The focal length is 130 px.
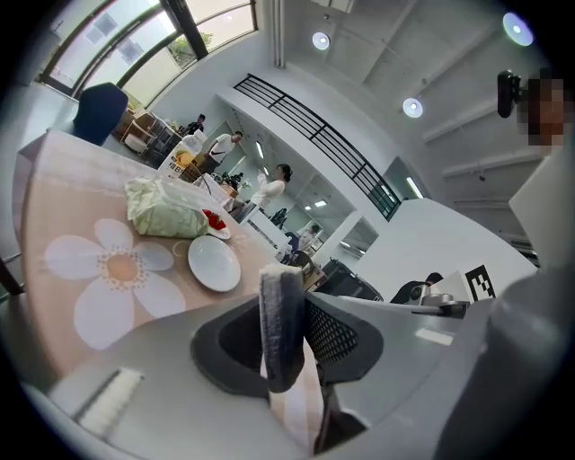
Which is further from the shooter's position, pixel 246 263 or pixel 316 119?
pixel 316 119

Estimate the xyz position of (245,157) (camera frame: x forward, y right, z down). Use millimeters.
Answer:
(4857, -1623, -2762)

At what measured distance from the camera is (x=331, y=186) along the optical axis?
3.22m

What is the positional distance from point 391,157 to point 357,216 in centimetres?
226.9

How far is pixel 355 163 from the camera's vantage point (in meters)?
3.25

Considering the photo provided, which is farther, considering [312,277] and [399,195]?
[399,195]

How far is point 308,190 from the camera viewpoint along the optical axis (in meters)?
4.58

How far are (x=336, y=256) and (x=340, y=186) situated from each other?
231.2cm

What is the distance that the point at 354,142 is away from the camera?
3.14 m

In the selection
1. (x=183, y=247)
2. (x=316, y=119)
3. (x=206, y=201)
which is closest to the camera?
(x=183, y=247)

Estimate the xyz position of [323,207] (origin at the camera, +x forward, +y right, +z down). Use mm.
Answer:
(4485, 1244, -711)

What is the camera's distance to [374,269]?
261.8cm

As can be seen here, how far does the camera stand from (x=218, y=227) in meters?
0.41

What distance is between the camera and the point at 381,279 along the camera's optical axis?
7.489 feet

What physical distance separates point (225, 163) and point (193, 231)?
221.68 inches

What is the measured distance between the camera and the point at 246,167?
4.88 meters

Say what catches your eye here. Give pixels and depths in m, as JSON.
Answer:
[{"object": "empty white plate", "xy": [213, 263], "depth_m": 0.255}, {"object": "crumpled pale green bag", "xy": [165, 207], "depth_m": 0.169}]

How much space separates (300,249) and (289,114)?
364.8cm
